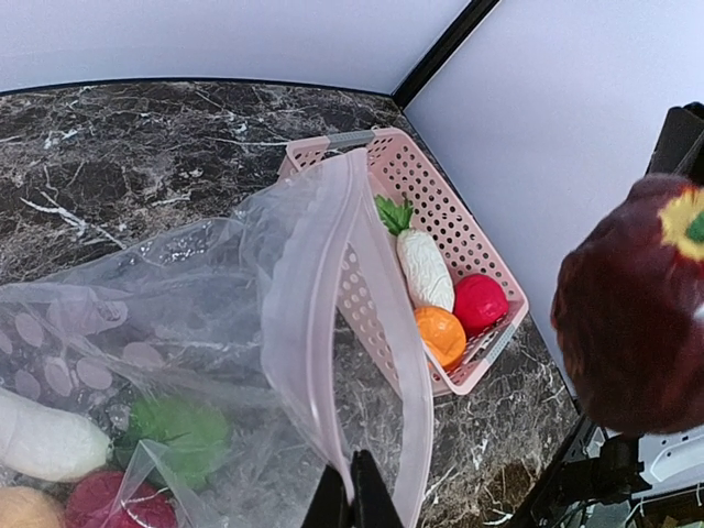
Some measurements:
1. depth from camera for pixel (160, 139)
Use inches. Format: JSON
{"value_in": 15.1}
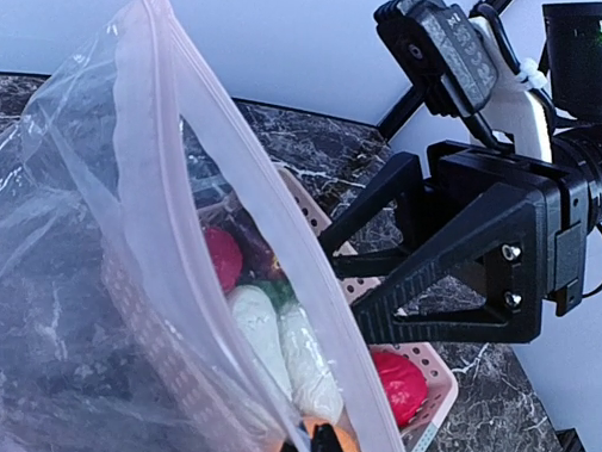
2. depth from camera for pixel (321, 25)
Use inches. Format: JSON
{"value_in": 23.0}
